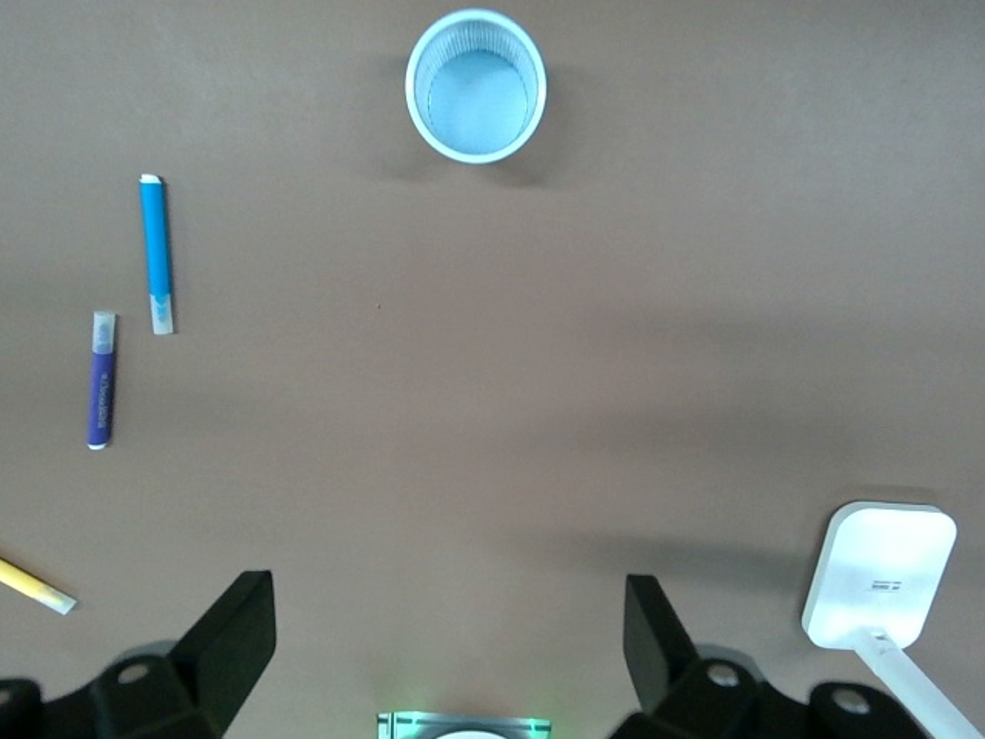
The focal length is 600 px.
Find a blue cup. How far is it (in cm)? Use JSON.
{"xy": [476, 83], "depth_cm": 46.1}
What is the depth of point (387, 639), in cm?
62.9
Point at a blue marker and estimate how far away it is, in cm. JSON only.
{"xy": [157, 251], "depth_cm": 49.1}
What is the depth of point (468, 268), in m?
0.508
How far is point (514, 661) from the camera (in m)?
0.638
